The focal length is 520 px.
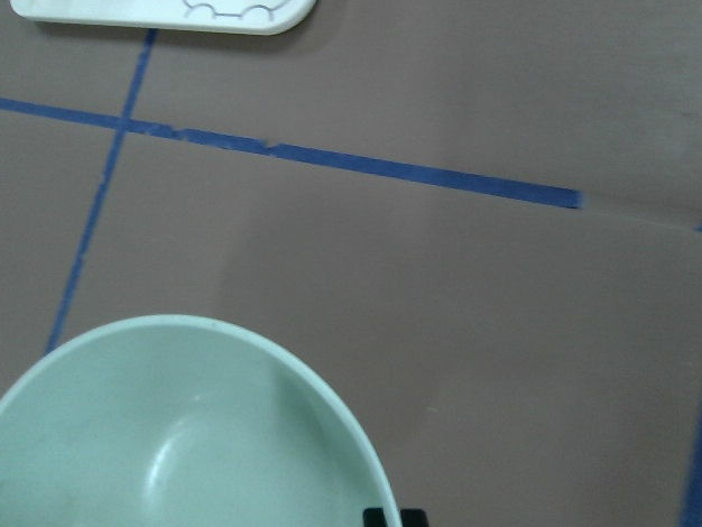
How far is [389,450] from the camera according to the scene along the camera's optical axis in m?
0.27

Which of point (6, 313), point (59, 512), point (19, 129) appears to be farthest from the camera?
point (19, 129)

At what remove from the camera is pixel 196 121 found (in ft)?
1.17

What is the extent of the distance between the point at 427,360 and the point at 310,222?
10.7cm

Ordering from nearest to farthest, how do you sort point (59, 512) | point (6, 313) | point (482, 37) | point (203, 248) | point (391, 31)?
1. point (59, 512)
2. point (482, 37)
3. point (391, 31)
4. point (203, 248)
5. point (6, 313)

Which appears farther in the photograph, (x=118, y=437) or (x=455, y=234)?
(x=455, y=234)

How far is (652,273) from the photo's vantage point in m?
0.24

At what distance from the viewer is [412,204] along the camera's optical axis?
0.950ft

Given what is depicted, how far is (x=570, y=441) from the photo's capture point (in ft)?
0.79

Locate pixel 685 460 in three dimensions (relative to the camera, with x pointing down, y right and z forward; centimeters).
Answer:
(8.5, 14.5, 22.4)

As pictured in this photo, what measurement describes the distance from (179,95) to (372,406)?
253mm

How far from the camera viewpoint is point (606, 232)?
0.25 m

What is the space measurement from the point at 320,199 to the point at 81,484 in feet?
0.62

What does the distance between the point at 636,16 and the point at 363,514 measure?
0.889 feet

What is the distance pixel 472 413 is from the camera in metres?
0.26

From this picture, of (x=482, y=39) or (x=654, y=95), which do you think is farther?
(x=482, y=39)

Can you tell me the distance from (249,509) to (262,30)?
290 mm

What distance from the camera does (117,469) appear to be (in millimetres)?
191

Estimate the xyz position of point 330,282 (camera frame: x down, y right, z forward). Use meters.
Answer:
(0.011, -0.012, 0.299)

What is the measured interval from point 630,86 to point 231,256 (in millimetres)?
241

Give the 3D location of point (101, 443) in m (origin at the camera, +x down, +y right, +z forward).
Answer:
(0.065, -0.090, 0.188)

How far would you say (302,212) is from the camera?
314 millimetres
